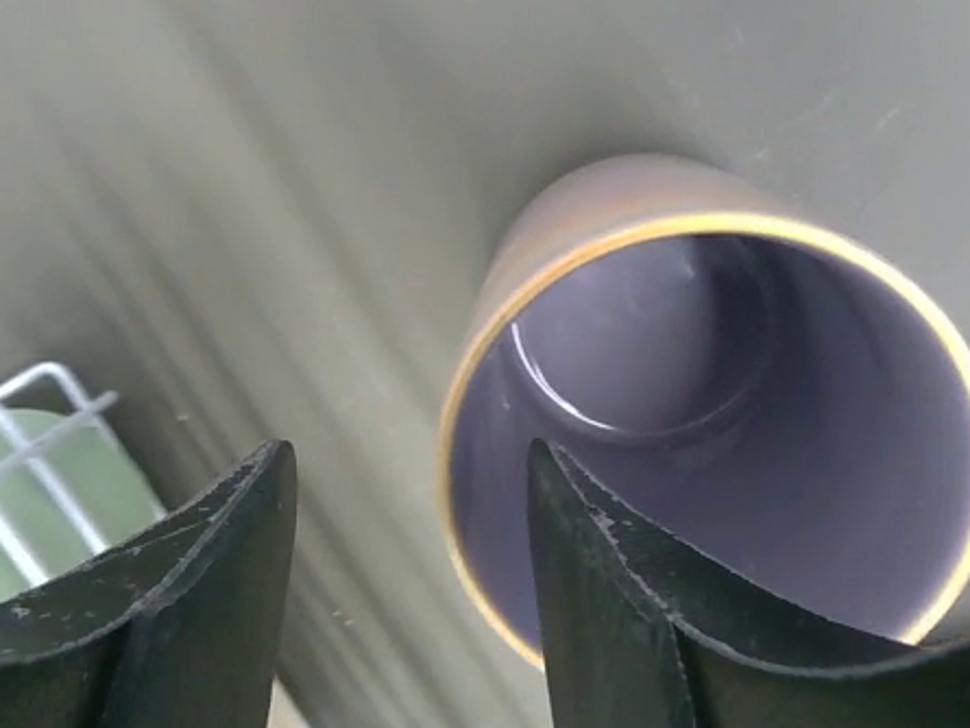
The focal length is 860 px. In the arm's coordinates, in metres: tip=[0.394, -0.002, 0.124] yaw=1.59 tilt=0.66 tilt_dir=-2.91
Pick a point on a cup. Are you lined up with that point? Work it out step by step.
Cup: pixel (748, 375)
Spot straight below the gripper: (474, 328)
Error right in the picture: about 0.077 m
Error up in the picture: about -0.008 m
Picture right, in the arm's axes = (cos(yaw), sin(yaw)) = (cos(1.59), sin(1.59)) = (-0.019, 1.000)
Picture up, in the arm's axes = (-sin(yaw), cos(yaw)) = (-1.000, -0.019)
Move = error right * picture right + error up * picture up = 0.077 * (-0.019, 1.000) + (-0.008) * (-1.000, -0.019) = (0.007, 0.077) m
New position = tip + move = (0.394, -0.002) + (0.007, 0.077) = (0.401, 0.075) m
Length of the move = sqrt(0.007^2 + 0.077^2) = 0.077 m
Lined up (within 0.02 m)? 0.077 >= 0.02, so no
